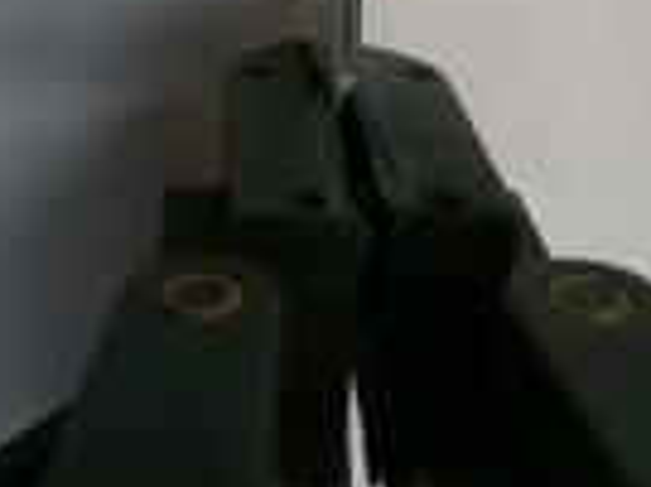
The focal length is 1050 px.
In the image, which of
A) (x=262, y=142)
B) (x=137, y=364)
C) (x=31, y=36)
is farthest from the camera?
(x=31, y=36)

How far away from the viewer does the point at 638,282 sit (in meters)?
0.08

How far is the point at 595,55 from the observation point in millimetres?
162

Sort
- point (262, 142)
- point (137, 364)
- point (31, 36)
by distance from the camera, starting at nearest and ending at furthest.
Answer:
1. point (137, 364)
2. point (262, 142)
3. point (31, 36)

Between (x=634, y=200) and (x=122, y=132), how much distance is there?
0.296ft

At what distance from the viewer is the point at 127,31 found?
12.2 cm

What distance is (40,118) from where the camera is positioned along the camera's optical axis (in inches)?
4.66

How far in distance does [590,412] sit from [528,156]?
0.10 m

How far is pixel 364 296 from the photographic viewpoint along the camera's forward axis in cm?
9.0

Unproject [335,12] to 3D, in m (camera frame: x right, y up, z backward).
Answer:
(0.001, 0.022, -0.097)

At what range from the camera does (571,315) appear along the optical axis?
0.07 metres

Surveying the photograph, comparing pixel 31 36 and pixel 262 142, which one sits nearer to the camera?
pixel 262 142

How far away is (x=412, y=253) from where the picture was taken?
8.2cm

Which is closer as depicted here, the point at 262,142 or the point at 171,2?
the point at 262,142

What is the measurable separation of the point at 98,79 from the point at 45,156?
0.01 metres

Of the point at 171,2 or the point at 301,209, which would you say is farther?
the point at 171,2

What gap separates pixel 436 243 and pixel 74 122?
0.185 ft

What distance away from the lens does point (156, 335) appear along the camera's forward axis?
70 millimetres

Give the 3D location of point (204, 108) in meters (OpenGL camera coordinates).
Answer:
(-0.015, 0.017, -0.129)

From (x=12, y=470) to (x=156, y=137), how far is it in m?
0.07

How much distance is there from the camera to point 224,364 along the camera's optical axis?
0.222 ft

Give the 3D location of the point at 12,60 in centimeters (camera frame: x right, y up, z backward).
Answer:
(-3.6, 2.1, -11.5)

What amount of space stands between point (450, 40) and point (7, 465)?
9.8cm
